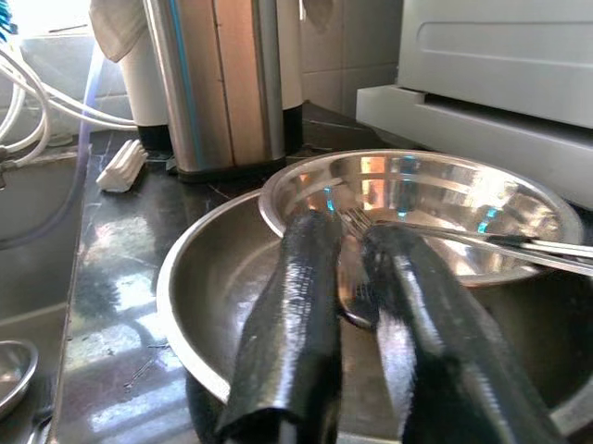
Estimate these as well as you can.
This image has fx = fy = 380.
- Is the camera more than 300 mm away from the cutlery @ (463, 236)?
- No.
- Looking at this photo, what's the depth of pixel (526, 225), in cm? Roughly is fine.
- Close to 19 cm.
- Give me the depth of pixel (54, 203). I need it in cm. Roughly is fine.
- 49 cm, roughly.
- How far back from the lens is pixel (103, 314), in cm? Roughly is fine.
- It's roughly 20 cm from the lens.
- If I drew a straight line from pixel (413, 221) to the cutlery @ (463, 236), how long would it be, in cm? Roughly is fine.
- I get 5 cm.
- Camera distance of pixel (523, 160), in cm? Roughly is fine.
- 37 cm or so.
